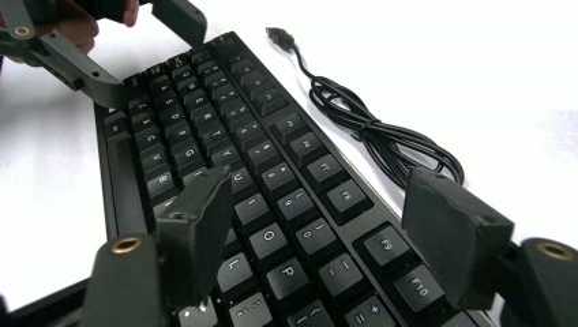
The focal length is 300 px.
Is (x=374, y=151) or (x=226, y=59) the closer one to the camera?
(x=374, y=151)

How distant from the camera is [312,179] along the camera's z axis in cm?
14.6

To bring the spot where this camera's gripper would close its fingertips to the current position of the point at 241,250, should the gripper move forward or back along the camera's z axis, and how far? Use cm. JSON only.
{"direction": "forward", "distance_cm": 1.9}

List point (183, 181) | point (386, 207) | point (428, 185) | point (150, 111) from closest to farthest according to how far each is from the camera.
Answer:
1. point (428, 185)
2. point (386, 207)
3. point (183, 181)
4. point (150, 111)

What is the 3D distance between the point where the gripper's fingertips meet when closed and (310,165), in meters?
0.039

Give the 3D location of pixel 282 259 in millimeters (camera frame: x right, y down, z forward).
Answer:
(-2, 41, 126)

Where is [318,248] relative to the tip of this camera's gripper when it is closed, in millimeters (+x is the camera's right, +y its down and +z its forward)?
(4, 29, 12)

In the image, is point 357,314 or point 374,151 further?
point 374,151

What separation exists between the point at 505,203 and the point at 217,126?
16.1 cm

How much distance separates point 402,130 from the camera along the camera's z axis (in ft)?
0.555

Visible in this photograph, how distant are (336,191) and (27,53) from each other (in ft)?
0.556

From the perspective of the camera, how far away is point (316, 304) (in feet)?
0.367

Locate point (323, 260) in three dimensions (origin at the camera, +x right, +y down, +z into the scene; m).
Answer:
(0.015, 0.041, 0.124)

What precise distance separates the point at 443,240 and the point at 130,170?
0.168m

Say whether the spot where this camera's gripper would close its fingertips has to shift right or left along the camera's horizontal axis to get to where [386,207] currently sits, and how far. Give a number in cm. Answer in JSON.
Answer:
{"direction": "right", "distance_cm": 3.5}

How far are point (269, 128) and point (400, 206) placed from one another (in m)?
0.085

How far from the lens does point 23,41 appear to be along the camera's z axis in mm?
145

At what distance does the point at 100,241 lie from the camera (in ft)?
0.557

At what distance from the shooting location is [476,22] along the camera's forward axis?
0.789ft

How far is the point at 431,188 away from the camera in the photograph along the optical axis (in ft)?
0.262

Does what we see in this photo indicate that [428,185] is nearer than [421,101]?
Yes

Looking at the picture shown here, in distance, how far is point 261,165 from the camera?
0.158m

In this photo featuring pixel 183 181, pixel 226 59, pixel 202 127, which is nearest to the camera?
pixel 183 181

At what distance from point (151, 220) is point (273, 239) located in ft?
0.229

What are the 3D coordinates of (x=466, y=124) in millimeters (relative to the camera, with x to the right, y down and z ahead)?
(108, -24, 178)

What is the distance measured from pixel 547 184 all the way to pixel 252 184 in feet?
0.484

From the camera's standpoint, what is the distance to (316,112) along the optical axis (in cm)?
20.6
